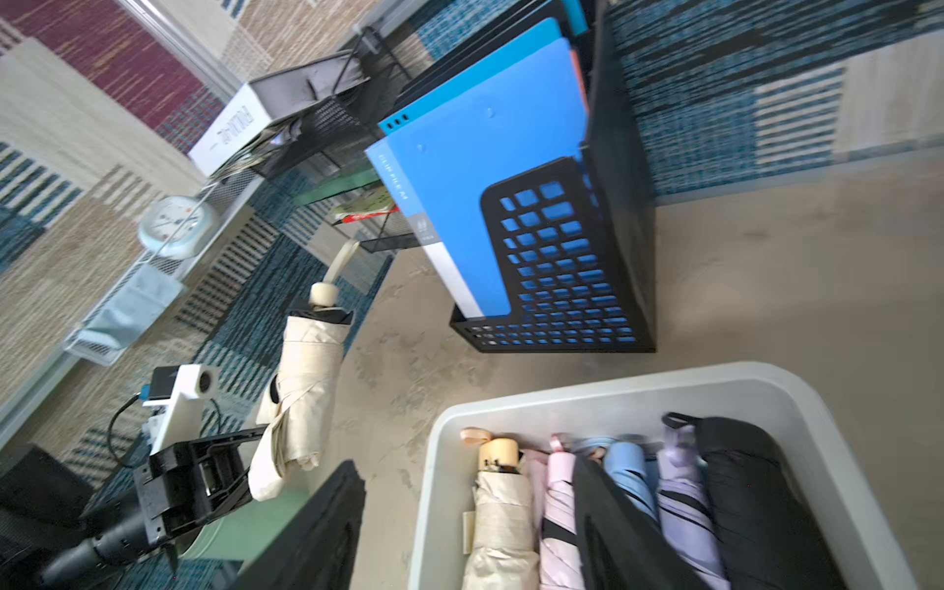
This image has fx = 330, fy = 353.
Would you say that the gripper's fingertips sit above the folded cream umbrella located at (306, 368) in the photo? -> no
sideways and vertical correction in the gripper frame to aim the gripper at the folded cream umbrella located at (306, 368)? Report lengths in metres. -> 0.160 m to the left, 0.120 m down
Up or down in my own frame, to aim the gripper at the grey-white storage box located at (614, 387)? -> down
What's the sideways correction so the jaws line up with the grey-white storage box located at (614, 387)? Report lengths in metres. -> 0.113 m to the right
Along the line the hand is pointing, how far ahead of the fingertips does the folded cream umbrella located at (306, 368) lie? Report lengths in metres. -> 0.196 m
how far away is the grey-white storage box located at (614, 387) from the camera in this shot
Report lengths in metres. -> 0.258 m
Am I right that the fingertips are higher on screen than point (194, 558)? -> yes
